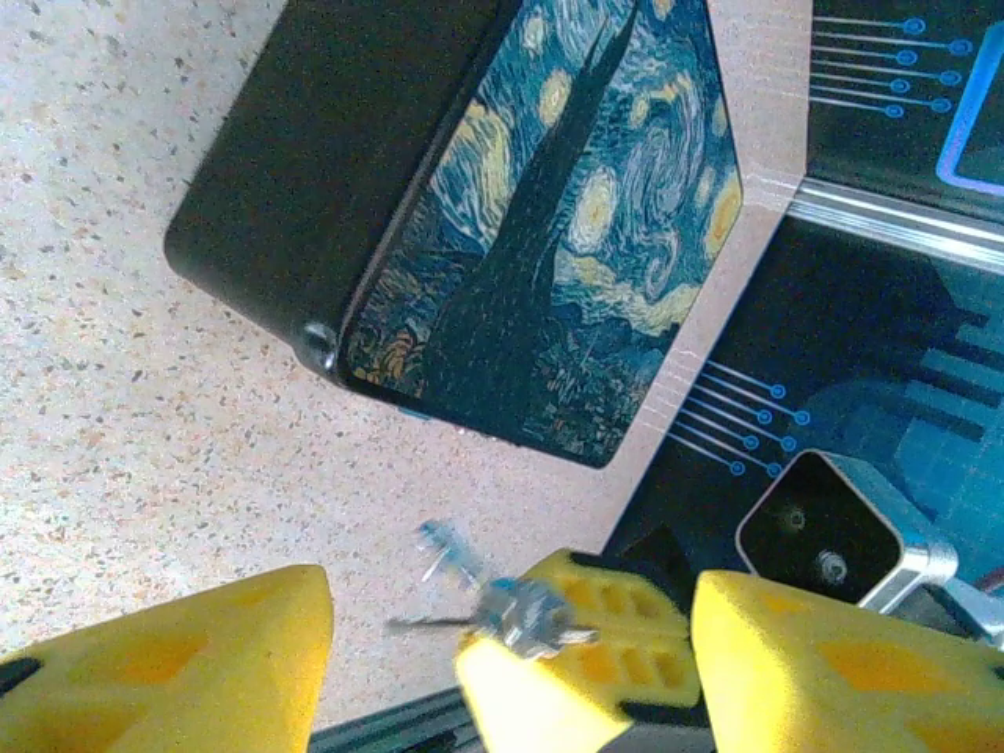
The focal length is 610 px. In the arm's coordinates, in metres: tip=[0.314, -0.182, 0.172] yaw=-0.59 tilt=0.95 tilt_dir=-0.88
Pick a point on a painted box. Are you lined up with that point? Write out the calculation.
Painted box: at (534, 236)
Going straight down, the gripper lands at: (54, 275)
Error right in the picture: about 0.107 m
Error up in the picture: about -0.007 m, ignoring height (the point only appears above the landing spot because of the viewpoint)
Picture right, in the arm's axes = (cos(yaw), sin(yaw)) = (cos(-0.59), sin(-0.59)) = (0.831, -0.556)
Picture up, in the arm's axes = (-sin(yaw), cos(yaw)) = (0.556, 0.831)
Move = error right * picture right + error up * picture up = 0.107 * (0.831, -0.556) + (-0.007) * (0.556, 0.831) = (0.085, -0.065) m
New position = tip + move = (0.314, -0.182) + (0.085, -0.065) = (0.399, -0.247) m
Distance to move = sqrt(0.085^2 + (-0.065)^2) = 0.107 m
Lined up (within 0.02 m)? 0.107 >= 0.02, so no
